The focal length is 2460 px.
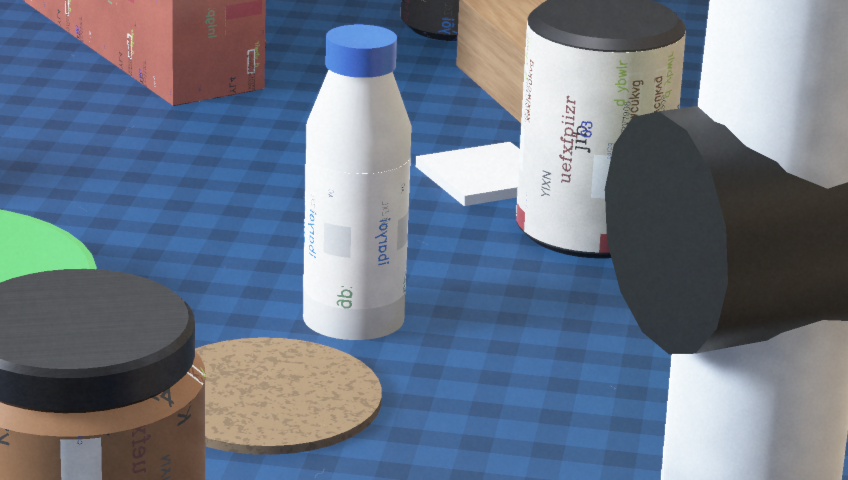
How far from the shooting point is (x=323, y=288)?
1069mm

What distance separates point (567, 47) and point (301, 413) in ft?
0.750

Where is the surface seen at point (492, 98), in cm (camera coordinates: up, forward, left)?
(7.8, 134.9, -3.8)

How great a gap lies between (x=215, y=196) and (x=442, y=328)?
0.177 m

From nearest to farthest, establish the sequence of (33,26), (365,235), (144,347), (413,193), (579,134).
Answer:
(144,347) → (365,235) → (579,134) → (413,193) → (33,26)

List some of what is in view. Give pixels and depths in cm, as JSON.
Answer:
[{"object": "bottle", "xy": [357, 190], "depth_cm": 104.5}, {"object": "tile", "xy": [475, 172], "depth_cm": 123.8}]

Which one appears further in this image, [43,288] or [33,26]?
[33,26]

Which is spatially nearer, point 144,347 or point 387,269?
point 144,347

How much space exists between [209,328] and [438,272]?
121 mm

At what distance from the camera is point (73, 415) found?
0.737m

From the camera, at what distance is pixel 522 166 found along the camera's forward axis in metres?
1.168

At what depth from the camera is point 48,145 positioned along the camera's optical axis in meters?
1.264

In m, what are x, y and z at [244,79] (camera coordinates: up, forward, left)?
(0.087, 1.339, 0.098)

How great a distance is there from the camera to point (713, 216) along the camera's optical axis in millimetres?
733

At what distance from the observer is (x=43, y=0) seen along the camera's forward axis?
1.441 m

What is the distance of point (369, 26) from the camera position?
105.2cm

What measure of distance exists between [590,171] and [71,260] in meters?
0.242

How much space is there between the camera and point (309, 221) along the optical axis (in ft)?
3.493
